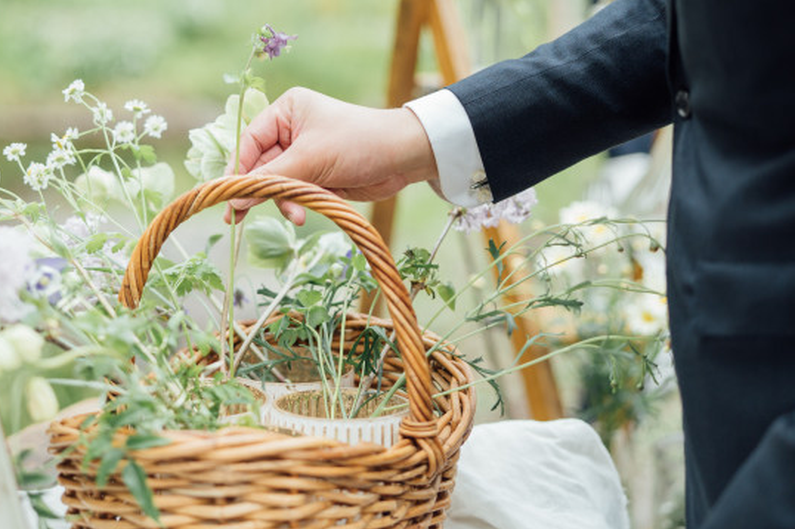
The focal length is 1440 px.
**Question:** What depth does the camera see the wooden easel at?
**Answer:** 176.8 cm

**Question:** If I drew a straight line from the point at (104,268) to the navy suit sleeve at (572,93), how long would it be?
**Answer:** 37.6 cm

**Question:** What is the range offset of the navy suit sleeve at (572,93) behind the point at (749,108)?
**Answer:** 23.8 cm

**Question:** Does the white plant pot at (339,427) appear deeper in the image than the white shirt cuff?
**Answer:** nope

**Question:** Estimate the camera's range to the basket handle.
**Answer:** 91.6 cm

